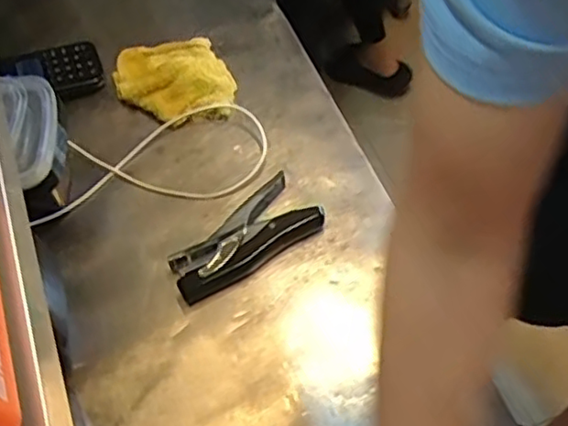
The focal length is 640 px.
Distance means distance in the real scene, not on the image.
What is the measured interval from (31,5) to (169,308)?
1.426ft

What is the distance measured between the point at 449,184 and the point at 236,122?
0.41m

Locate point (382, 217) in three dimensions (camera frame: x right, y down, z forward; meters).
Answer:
(0.102, 0.006, 0.671)

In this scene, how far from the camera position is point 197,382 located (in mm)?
586

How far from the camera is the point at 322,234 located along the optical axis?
66.3 centimetres

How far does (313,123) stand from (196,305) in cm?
25.1

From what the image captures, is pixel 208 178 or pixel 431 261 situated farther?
pixel 208 178

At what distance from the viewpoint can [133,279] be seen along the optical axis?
649mm

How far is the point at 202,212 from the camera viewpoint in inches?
26.96

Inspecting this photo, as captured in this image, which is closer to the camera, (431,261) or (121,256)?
(431,261)

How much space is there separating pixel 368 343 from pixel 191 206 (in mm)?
241

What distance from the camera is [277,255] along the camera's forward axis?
64.8 cm

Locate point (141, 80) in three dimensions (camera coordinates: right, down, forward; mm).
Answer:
(-165, -152, 741)

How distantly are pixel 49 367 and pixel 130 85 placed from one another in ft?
1.10

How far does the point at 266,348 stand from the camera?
1.966 ft

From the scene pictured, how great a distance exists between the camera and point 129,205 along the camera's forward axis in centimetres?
69.4

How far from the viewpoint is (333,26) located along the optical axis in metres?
1.43

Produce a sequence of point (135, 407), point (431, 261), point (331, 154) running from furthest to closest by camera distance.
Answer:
point (331, 154) > point (135, 407) > point (431, 261)

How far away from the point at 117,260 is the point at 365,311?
26.2cm

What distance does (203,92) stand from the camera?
72.9cm

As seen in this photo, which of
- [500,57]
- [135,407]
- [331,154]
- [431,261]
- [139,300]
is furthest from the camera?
[331,154]

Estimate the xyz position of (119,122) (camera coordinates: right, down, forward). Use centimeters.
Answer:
(-19.0, -10.4, 73.6)

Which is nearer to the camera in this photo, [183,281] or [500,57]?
[500,57]
